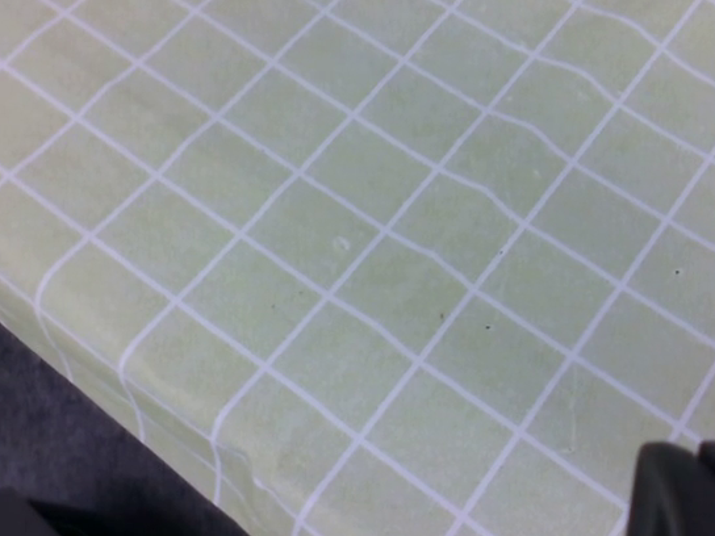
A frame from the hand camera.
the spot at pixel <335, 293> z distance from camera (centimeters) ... 32.6
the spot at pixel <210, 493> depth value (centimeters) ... 34.5
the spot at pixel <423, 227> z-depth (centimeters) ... 33.9
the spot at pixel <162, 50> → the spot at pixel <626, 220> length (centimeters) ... 22.3
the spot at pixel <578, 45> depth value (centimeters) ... 38.1
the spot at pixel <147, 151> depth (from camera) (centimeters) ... 35.2
